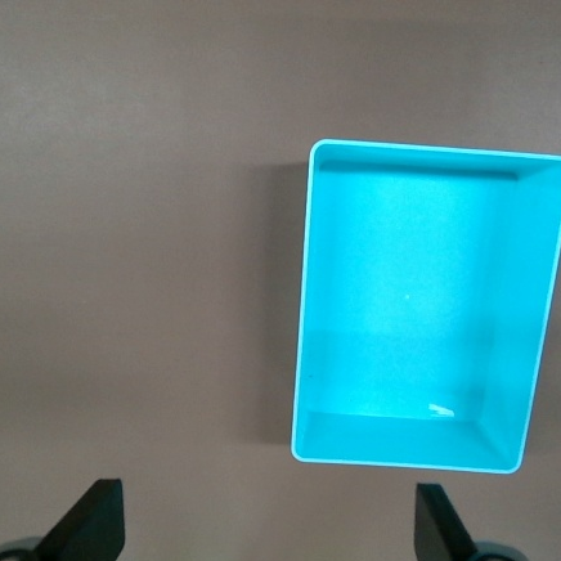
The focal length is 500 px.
Input: Looking at this wrist-camera photo, should the end effector go up or down to be pointed right at the bin @ [407, 297]?
Output: Up in the wrist-cam view.
Input: Which direction and how far sideways to align the fingertips with the bin @ [407, 297] (centimetres)?
Output: Close to 13.1 centimetres right.
Input: Ignoring left-right and up-down, how far ahead of the fingers along the tool axis is the bin @ [407, 297] (centimetres)?
Output: 41.5 centimetres in the pointing direction.
